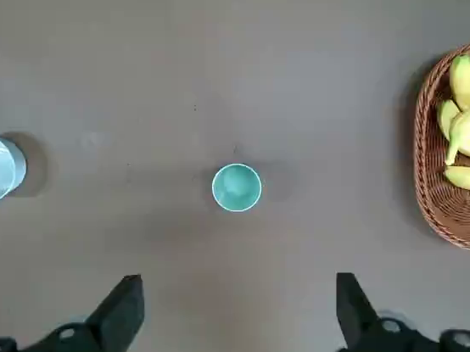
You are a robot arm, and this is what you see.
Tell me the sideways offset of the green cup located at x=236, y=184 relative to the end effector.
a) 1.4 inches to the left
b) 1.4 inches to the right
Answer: a)
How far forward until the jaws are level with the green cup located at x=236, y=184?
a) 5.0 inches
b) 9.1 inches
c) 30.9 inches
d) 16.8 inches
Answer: d)
